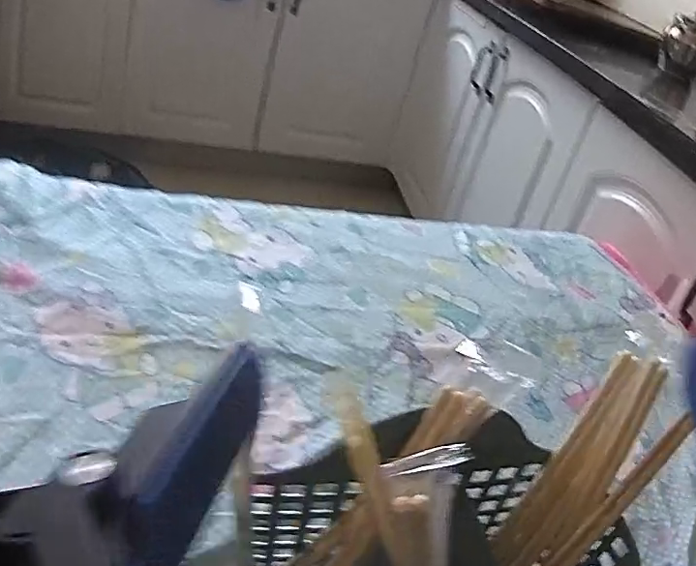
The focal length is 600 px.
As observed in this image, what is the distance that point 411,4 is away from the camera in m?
1.49

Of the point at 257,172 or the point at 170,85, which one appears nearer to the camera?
the point at 170,85

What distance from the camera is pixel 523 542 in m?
0.28

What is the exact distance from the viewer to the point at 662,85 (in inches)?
34.54

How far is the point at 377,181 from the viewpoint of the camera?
71.52 inches

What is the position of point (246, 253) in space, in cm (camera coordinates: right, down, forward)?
(-9.4, -2.5, 54.5)

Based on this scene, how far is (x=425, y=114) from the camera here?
5.079ft

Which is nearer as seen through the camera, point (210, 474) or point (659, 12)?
point (210, 474)

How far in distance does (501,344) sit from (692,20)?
944 mm

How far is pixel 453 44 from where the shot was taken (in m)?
1.39

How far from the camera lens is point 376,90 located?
1.64m

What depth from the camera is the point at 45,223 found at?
0.49m

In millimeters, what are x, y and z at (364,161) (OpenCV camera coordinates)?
(47, -368, 1789)

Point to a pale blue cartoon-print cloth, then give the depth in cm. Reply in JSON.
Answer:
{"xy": [174, 278], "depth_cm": 49.3}

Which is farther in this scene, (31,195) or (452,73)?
(452,73)

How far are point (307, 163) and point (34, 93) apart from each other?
0.86 metres

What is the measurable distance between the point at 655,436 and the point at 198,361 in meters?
0.38

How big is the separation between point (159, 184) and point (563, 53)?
113.0cm
